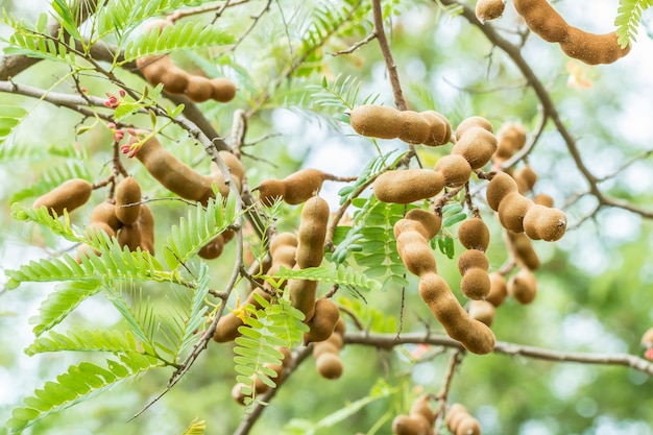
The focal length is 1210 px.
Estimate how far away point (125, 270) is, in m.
0.85
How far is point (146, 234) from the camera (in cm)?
104.4
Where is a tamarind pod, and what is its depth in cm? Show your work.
Location: (455, 315)
Edges: (420, 276), (488, 352)
Size in the image = √((488 - 420)² + (352 - 276)²) = 102 px
True size ≈ 6.9 cm
Depth = focal length · true size / size in the image = 1210 · 6.9 / 102 = 81.9 cm
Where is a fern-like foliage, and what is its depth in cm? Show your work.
Location: (79, 388)
Edges: (6, 424), (150, 357)
Size in the image = √((150 - 6)² + (424 - 357)²) = 159 px
True size ≈ 11.4 cm
Depth = focal length · true size / size in the image = 1210 · 11.4 / 159 = 86.8 cm
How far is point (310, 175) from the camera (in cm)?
101.3
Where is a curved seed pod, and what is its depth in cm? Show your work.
Location: (173, 172)
Edges: (132, 142), (211, 196)
Size in the image = √((211 - 132)² + (196 - 142)²) = 96 px
True size ≈ 7.8 cm
Depth = focal length · true size / size in the image = 1210 · 7.8 / 96 = 98.3 cm
